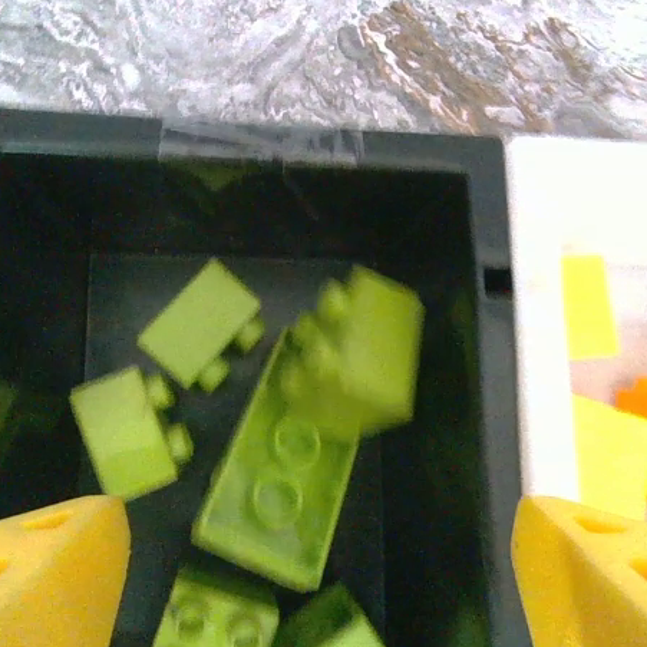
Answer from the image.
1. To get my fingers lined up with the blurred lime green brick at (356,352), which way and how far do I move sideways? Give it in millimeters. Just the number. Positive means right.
9
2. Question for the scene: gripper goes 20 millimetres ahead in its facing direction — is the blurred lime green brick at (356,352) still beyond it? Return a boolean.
True
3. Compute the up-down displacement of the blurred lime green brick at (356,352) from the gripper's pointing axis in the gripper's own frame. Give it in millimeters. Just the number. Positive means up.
5
